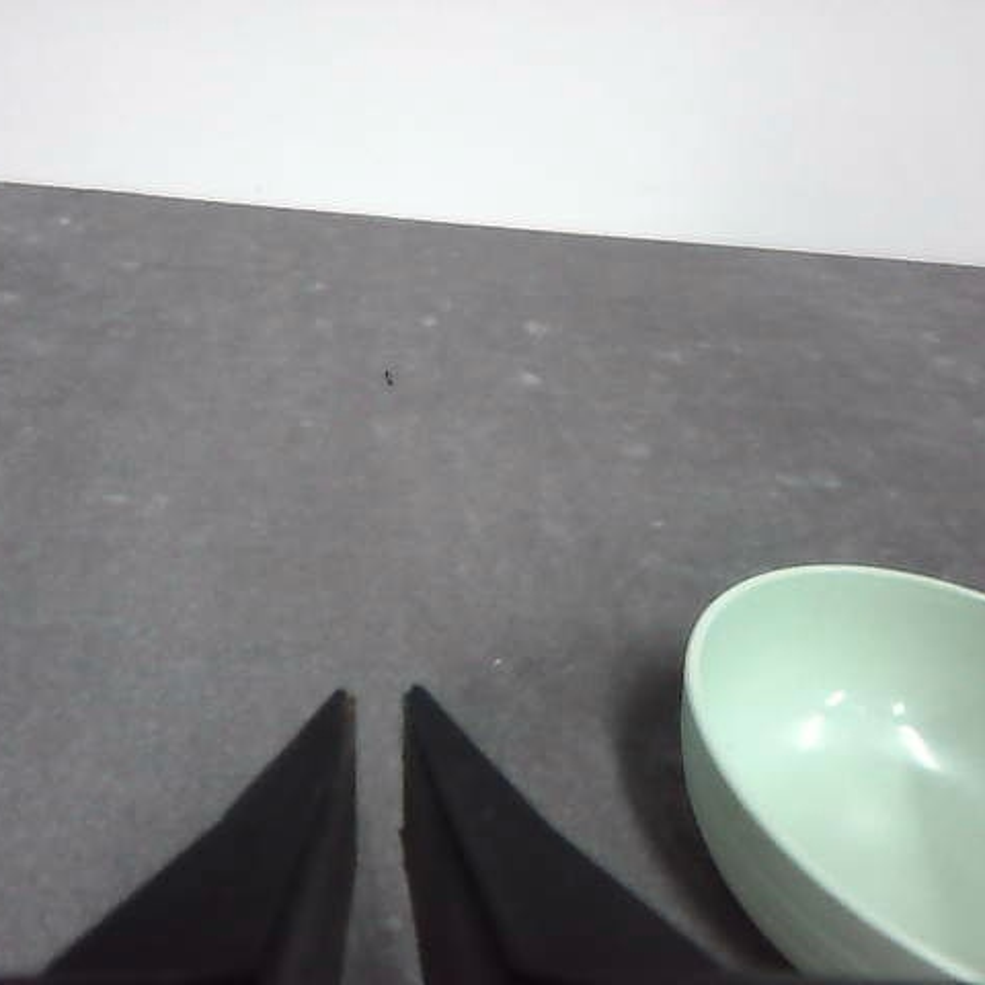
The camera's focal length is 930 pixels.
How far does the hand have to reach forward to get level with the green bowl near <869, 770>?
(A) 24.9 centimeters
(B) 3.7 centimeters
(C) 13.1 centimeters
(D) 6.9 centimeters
(C) 13.1 centimeters
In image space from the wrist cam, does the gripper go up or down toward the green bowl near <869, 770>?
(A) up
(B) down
(B) down
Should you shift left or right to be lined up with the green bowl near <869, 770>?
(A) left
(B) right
(B) right
